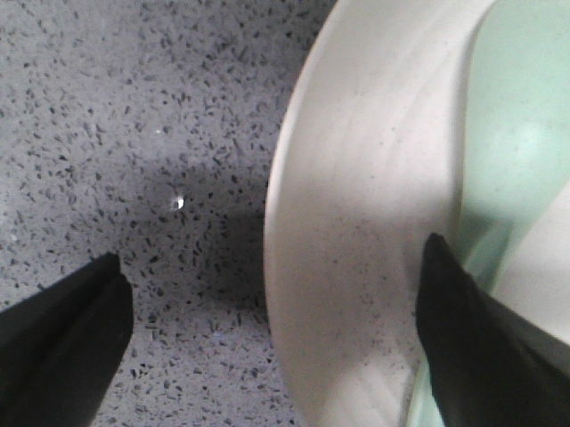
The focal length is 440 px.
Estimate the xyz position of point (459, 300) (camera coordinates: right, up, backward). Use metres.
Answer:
(0.036, -0.022, -0.090)

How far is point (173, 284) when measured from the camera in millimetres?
145

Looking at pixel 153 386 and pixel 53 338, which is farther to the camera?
pixel 153 386

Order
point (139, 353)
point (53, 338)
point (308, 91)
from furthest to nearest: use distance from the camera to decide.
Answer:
1. point (139, 353)
2. point (308, 91)
3. point (53, 338)

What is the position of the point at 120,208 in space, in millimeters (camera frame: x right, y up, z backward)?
(-54, -5, -142)

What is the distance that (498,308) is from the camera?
8.3 centimetres

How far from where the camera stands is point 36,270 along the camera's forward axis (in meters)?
0.15

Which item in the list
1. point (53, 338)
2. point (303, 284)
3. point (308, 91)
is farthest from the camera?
point (303, 284)

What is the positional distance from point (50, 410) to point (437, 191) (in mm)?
110

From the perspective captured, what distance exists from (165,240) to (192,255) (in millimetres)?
10

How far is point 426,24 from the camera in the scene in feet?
0.39

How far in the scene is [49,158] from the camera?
14.2 centimetres

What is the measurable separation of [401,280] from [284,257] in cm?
4.0

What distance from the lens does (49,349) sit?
72mm

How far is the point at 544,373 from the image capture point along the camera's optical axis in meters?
0.07

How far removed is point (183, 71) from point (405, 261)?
0.09 metres

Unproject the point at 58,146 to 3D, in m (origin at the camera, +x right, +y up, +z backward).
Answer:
(-0.073, 0.015, -0.141)

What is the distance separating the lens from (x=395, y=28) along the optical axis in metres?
0.12

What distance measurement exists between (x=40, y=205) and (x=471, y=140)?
5.38 inches

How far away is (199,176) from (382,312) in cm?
7.2

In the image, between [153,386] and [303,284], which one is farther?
[153,386]

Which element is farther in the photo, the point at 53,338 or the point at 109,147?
the point at 109,147

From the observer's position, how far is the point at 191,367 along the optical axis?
5.83 inches
